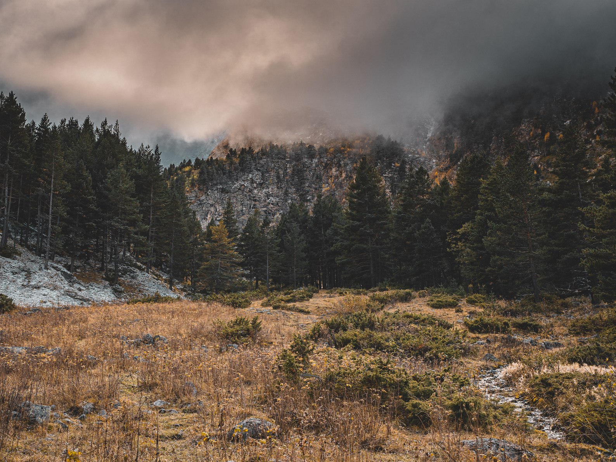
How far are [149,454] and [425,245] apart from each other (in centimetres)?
3414

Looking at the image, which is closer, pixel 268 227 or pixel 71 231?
pixel 71 231

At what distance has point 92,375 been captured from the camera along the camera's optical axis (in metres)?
6.20

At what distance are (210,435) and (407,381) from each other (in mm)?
4002

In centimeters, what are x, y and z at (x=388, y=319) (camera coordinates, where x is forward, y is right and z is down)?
(1548, 378, 434)

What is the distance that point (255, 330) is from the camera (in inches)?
465

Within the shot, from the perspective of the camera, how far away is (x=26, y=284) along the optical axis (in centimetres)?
2486

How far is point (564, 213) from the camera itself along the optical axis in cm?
2578

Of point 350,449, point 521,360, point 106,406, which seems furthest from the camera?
point 521,360

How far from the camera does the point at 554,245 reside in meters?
25.3

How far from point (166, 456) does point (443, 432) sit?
13.3 feet

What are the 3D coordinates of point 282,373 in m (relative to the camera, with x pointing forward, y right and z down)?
(6.73, -0.61, 3.15)

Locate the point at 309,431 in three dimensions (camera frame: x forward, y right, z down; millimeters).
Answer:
(4630, -12, 3021)

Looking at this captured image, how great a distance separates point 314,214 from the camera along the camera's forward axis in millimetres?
55496

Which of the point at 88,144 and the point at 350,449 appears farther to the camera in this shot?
the point at 88,144

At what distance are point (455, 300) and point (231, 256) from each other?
32.8 metres

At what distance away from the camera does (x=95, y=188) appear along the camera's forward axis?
44309 millimetres

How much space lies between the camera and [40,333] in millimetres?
10304

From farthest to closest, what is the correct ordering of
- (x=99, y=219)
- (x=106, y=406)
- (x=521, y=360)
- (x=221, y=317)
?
(x=99, y=219)
(x=221, y=317)
(x=521, y=360)
(x=106, y=406)

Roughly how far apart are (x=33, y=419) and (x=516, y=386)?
31.7 ft

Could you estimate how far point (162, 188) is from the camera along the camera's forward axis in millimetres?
44603

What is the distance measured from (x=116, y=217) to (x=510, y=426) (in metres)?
42.3

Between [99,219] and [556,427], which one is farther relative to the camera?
[99,219]
